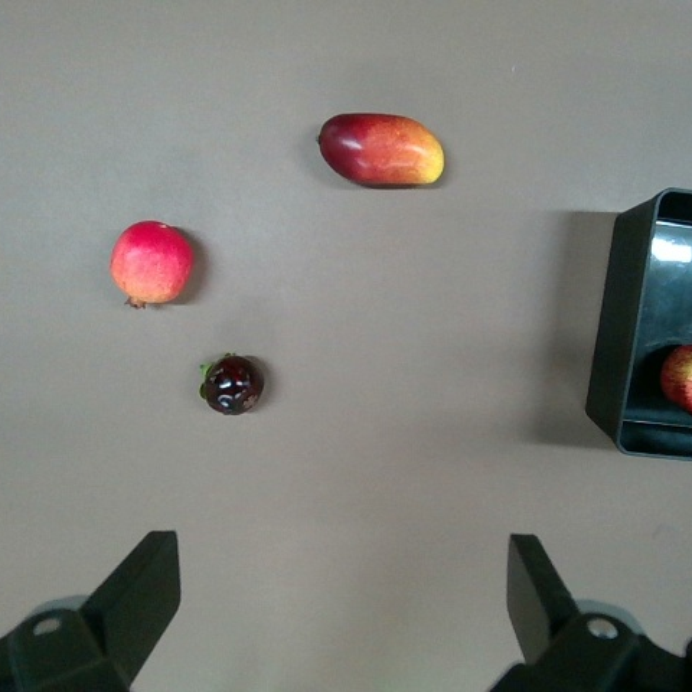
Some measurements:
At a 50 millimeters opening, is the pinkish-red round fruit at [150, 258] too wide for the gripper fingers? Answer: yes
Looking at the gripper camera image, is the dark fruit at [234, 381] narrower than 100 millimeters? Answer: yes
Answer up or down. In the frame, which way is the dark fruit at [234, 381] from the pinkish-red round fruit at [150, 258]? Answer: down
